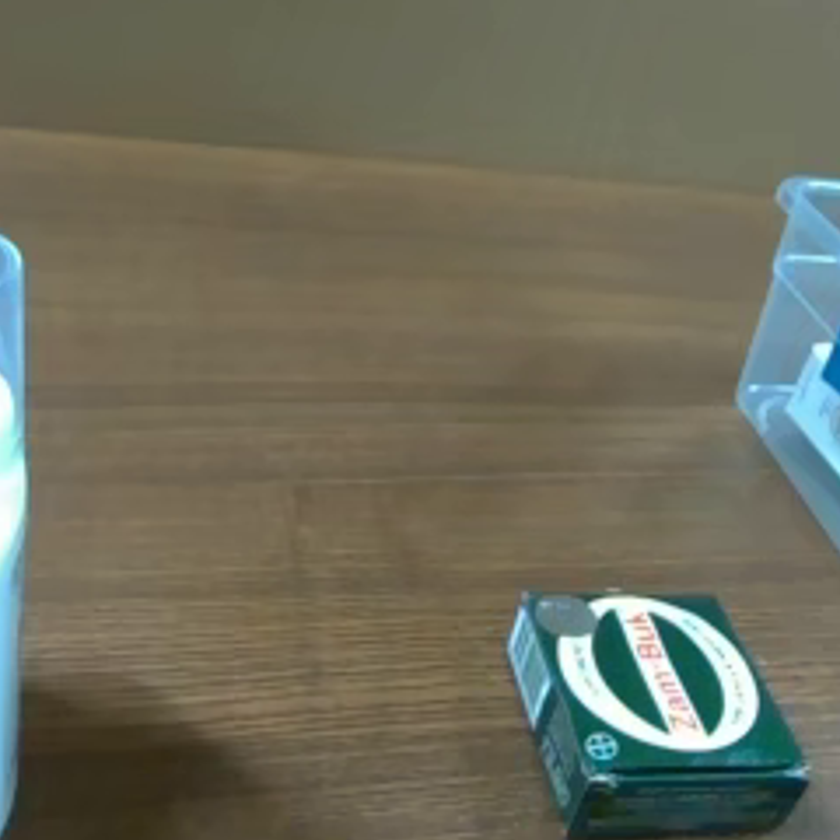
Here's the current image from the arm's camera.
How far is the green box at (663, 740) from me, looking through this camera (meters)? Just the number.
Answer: 0.286
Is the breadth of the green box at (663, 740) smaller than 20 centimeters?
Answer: Yes.
